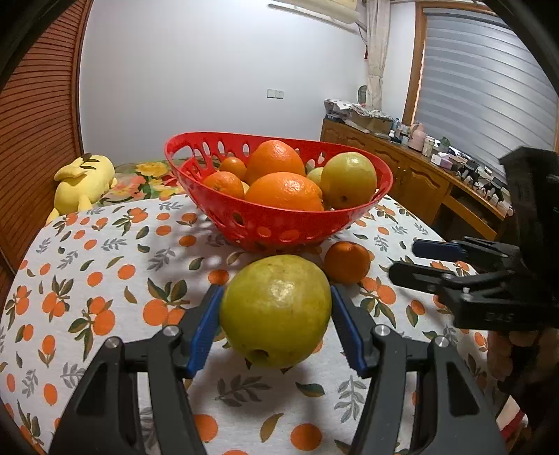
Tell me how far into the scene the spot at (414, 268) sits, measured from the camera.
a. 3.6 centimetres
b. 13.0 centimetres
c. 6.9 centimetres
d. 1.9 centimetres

b.

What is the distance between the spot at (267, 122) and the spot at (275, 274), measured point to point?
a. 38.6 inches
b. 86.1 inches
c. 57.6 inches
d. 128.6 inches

b.

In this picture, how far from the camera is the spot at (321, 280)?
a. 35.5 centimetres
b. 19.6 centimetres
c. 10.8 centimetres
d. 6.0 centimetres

c.

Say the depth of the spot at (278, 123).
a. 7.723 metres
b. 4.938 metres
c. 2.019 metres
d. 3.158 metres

c.

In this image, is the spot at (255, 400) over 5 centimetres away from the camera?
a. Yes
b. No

a.

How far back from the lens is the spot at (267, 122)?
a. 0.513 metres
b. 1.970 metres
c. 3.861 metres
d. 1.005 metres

b.

